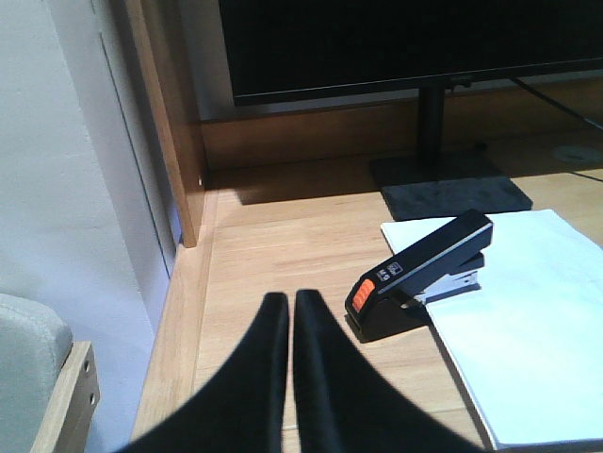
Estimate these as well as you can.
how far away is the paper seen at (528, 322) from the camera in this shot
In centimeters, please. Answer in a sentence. From where the picture was taken, the paper seen at (528, 322) is about 40.9 cm away.
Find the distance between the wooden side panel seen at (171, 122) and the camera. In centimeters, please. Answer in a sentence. The wooden side panel seen at (171, 122) has a depth from the camera of 50.6 cm.
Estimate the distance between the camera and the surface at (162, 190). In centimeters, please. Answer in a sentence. The camera is separated from the surface at (162, 190) by 70.1 cm.
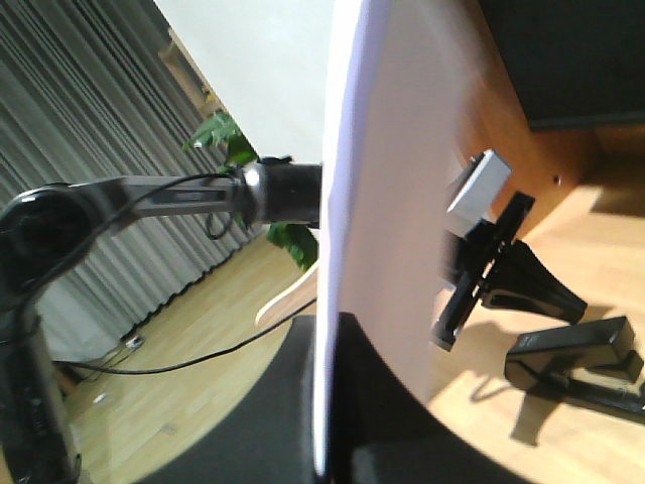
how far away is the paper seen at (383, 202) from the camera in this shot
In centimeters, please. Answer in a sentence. From where the picture was taken, the paper seen at (383, 202) is about 12.4 cm away.
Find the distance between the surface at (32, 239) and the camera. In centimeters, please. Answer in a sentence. The surface at (32, 239) has a depth from the camera of 35.5 cm.
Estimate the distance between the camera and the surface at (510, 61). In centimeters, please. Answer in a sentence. The camera is separated from the surface at (510, 61) by 60.1 cm.
